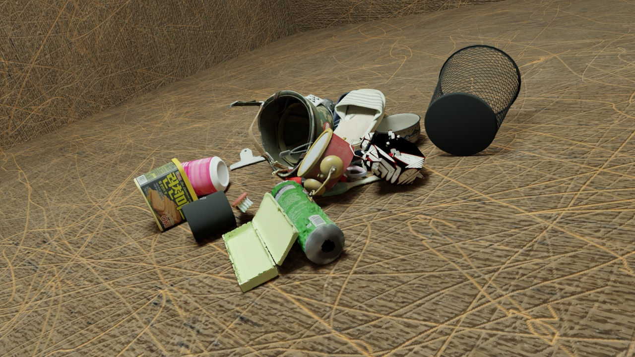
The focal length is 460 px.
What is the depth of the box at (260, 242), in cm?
80.9
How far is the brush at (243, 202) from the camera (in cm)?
96.0
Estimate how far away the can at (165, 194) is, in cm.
101.4
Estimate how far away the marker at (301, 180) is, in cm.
101.0
